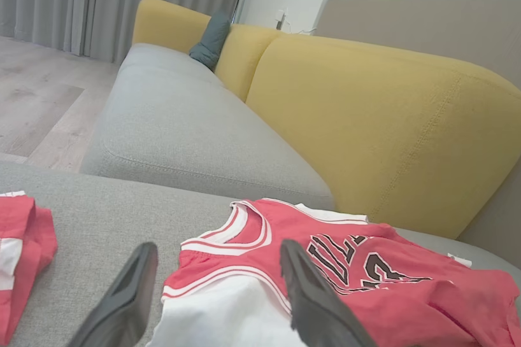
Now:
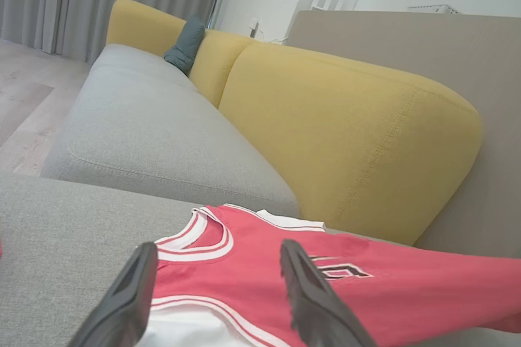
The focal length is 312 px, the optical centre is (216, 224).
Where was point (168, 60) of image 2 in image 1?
[193, 56]
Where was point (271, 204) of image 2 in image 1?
[306, 198]
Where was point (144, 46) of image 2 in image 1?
[169, 44]
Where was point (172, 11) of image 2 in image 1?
[196, 8]
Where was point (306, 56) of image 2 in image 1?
[338, 46]
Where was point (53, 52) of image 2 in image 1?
[82, 54]
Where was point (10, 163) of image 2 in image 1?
[46, 163]
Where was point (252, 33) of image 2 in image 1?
[278, 25]
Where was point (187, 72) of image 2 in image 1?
[213, 68]
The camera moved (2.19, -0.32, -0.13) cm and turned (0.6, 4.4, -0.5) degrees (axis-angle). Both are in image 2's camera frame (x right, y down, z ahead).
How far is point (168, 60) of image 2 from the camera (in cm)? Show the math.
Match in image 1: (193, 56)
Lens distortion: small
Without the rotation = (193, 56) rotated by (-0.6, -4.4, 0.5) degrees = (170, 58)
Disparity in x = 170 - 168 = 2 px, too small to triangulate
Estimated depth ≈ 223.9 cm
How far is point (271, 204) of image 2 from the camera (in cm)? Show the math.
Match in image 1: (306, 198)
Lens distortion: small
Without the rotation = (306, 198) rotated by (-0.6, -4.4, 0.5) degrees = (281, 202)
Disparity in x = 281 - 271 = 10 px
Pixels from centre = 281 - 216 = 65 px
Depth = (focal length * move right - pixels from centre * move ahead) / disparity = (312 * 2.19 - 65 * (-0.13)) / 10 = (683.28 - (-8.45)) / 10 = 691.73 / 10 = 69.2 cm
